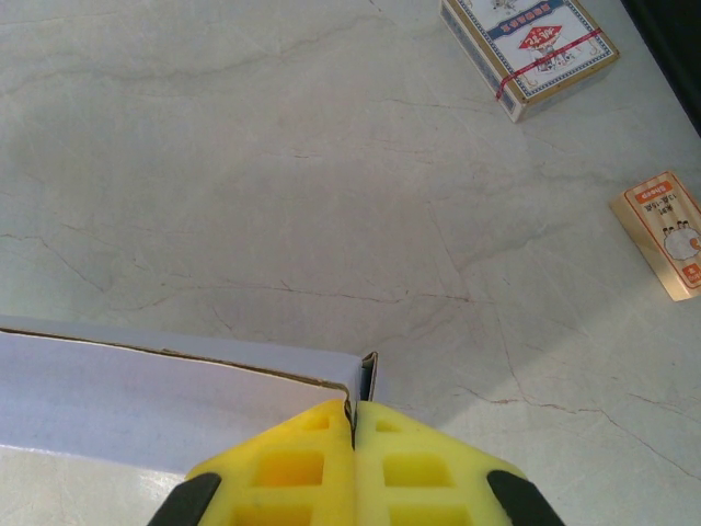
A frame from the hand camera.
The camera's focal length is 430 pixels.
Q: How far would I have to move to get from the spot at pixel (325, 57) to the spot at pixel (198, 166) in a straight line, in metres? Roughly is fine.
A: About 0.10 m, straight-line.
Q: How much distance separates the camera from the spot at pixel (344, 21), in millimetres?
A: 274 mm or so.
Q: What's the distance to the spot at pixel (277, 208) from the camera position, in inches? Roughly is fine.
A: 10 in, roughly.
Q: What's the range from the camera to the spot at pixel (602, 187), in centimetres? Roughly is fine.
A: It's 23 cm away.
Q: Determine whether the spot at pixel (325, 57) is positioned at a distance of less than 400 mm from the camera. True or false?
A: True.
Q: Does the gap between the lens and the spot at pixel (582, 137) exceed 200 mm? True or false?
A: True.
